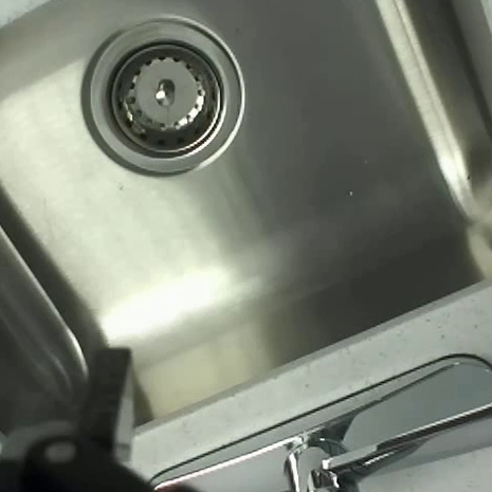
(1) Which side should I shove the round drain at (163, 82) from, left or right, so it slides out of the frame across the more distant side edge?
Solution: left
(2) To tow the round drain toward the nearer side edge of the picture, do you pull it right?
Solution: no
